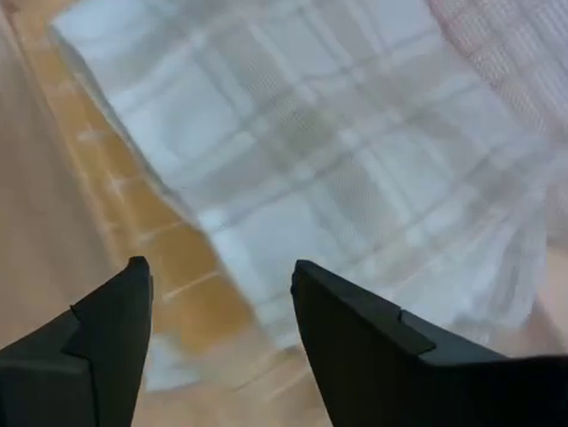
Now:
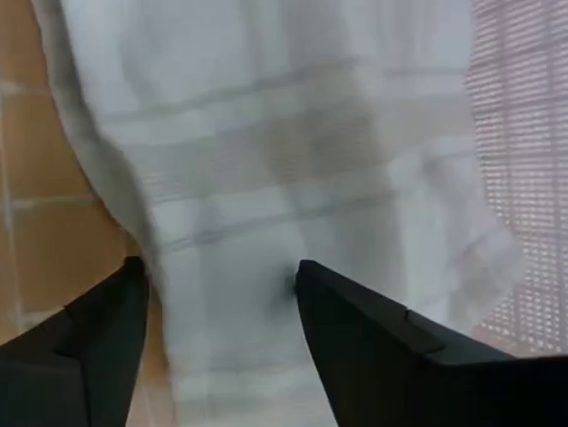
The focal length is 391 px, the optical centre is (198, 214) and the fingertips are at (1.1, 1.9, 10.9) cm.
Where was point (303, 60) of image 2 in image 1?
[261, 99]
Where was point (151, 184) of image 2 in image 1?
[196, 205]
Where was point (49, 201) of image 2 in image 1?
[162, 230]
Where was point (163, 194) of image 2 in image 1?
[203, 207]
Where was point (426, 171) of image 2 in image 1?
[410, 121]
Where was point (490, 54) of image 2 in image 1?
[462, 0]
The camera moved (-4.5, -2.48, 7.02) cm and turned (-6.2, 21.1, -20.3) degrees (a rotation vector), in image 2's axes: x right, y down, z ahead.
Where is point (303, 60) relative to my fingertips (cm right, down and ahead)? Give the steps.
Match in image 1: (261, 99)
Lens distortion: small
Without the rotation = (261, 99) rotated by (6.2, -21.1, 20.3) degrees = (163, 58)
Parallax in x = 163 - 303 = -140 px
Pixels from centre = 163 - 198 = -35 px
Depth = (focal length · move right - pixels from centre · move ahead) / parallax = (391 · (-4.5) - (-35) · 7.02) / (-140) = (-1759.5 - (-245.7)) / (-140) = -1513.8 / (-140) = 10.8 cm
Right of the camera = (x - centre x) · depth / focal length = (303 - 198) · 10.8 / 391 = 2.9 cm
Down from the camera = (y - centre y) · depth / focal length = (60 - 214) · 10.8 / 391 = -4.3 cm
Offset = (right, down, depth) - fingertips = (2.9, -4.3, 10.8) - (1.1, 1.9, 10.9) = (1.8, -6.2, -0.1) cm
Would closing now pinch that exact spot? no
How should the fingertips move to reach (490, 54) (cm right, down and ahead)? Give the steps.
Match in image 1: (462, 0)
Lens distortion: small
Without the rotation = (462, 0) rotated by (6.2, -21.1, 20.3) degrees = (351, 58)
Parallax in x = 351 - 490 = -139 px
Pixels from centre = 351 - 198 = 153 px
Depth = (focal length · move right - pixels from centre · move ahead) / parallax = (391 · (-4.5) - 153 · 7.02) / (-139) = (-1759.5 - 1074.06) / (-139) = -2833.56 / (-139) = 20.4 cm
Right of the camera ≈ 15.5 cm
Down from the camera ≈ -8.5 cm
Offset = (right, down, depth) - fingertips = (15.5, -8.5, 20.4) - (1.1, 1.9, 10.9) = (14.4, -10.4, 9.5) cm
Would closing now pinch that exact spot? no
